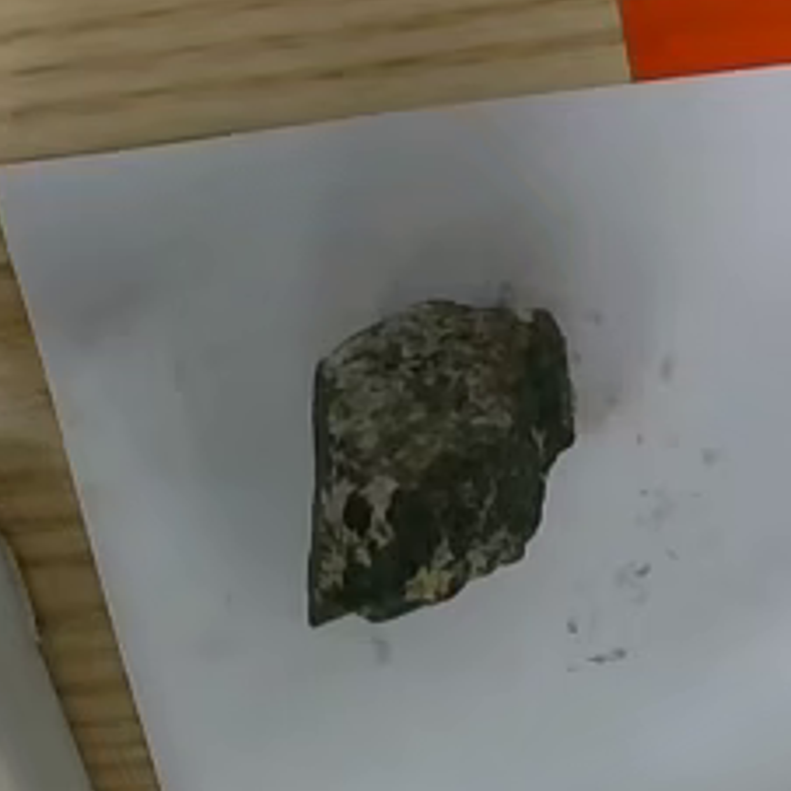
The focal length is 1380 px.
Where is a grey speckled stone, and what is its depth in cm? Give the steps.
Location: (439, 407)
Edges: (317, 461), (547, 469)
Size in the image = sqrt((547 - 317)^2 + (469 - 461)^2) = 230 px
Physical size ≈ 1.9 cm
Depth = focal length * physical size / size in the image = 1380 * 1.9 / 230 = 11.4 cm
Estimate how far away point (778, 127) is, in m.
0.109
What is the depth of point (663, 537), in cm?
12.8
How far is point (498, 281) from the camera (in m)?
0.118
